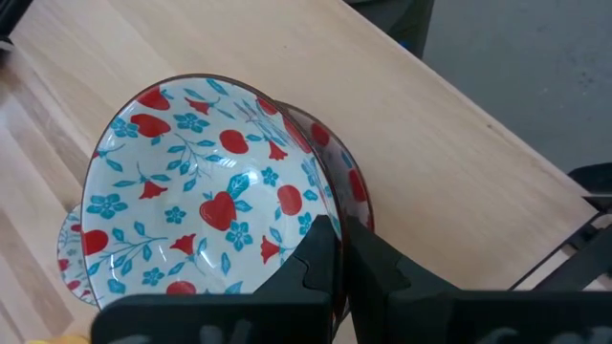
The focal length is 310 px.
1. The spot at pixel 568,92 vs the spot at pixel 465,178, which is nearer the lens?
(1) the spot at pixel 465,178
(2) the spot at pixel 568,92
1
2. The spot at pixel 32,75 vs the spot at pixel 590,276, which is nearer the lens?
(1) the spot at pixel 590,276
(2) the spot at pixel 32,75
1
3. The spot at pixel 400,275 vs the spot at pixel 357,238, which is nearer the lens?
(1) the spot at pixel 357,238
(2) the spot at pixel 400,275
2
4. For this image, determine the depth of the spot at pixel 561,146.
(1) 104.9 centimetres
(2) 48.1 centimetres
(3) 228.8 centimetres
1
